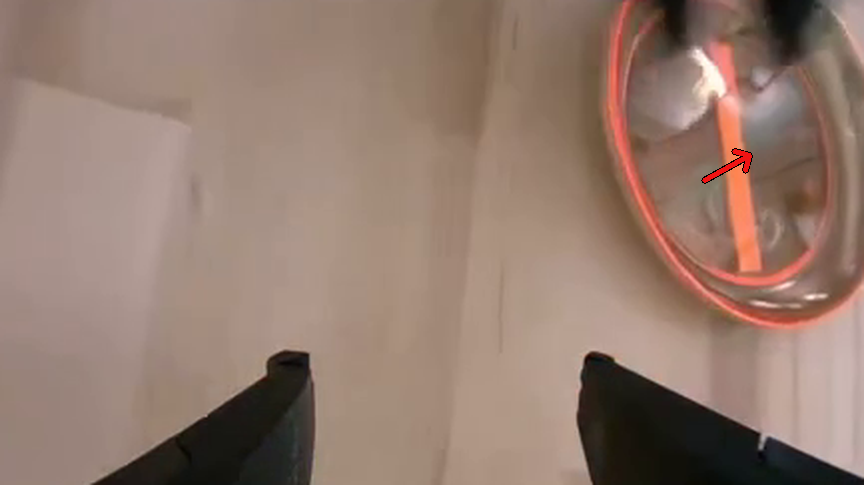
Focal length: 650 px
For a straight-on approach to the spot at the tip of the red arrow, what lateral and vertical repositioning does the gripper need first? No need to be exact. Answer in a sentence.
The sideways and vertical offset from the gripper's axis to the spot at the tip of the red arrow is 138 mm to the right and 5 mm up.
